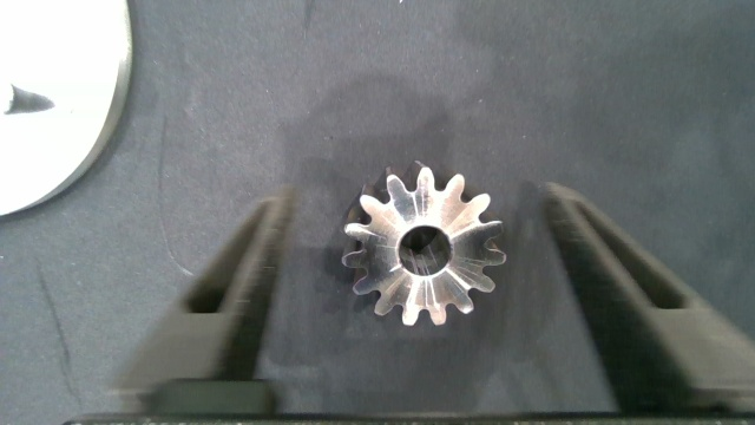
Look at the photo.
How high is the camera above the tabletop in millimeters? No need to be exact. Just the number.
139
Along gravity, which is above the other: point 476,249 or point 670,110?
point 476,249
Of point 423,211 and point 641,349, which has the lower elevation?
point 423,211
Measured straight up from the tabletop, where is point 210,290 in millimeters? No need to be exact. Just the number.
61
